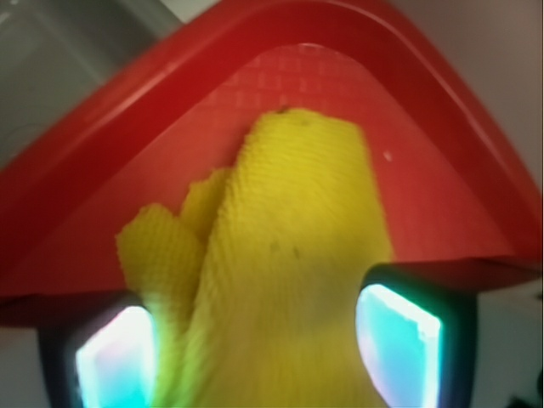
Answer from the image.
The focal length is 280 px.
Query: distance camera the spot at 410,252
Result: Approx. 0.10 m.
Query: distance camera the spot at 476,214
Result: Approx. 0.11 m.
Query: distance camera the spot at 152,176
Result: Approx. 0.09 m.
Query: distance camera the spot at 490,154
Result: Approx. 0.10 m.
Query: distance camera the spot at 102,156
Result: Approx. 0.08 m.
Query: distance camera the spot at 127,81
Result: Approx. 0.08 m.
